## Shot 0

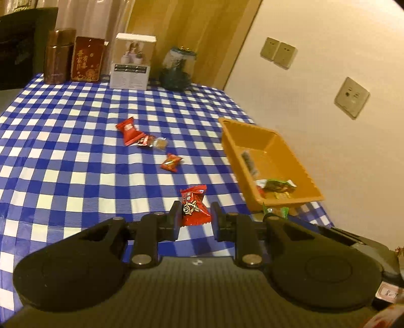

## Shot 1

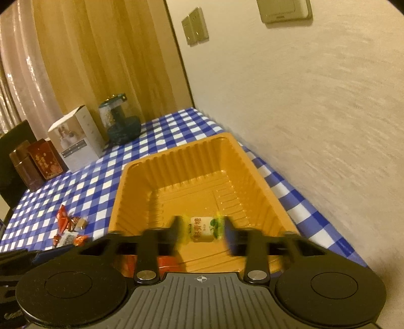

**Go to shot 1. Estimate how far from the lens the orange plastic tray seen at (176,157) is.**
Approx. 349 mm.

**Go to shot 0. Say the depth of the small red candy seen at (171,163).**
Approx. 368 mm.

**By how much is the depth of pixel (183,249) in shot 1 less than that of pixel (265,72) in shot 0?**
384 mm.

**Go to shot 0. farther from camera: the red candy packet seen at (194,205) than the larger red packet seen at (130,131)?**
No.

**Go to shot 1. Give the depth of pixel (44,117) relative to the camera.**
Approx. 1142 mm.

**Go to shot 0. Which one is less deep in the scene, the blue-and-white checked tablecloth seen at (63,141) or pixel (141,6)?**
The blue-and-white checked tablecloth seen at (63,141).

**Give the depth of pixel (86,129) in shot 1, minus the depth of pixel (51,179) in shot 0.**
276 mm.

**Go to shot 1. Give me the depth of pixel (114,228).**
Approx. 222 mm.

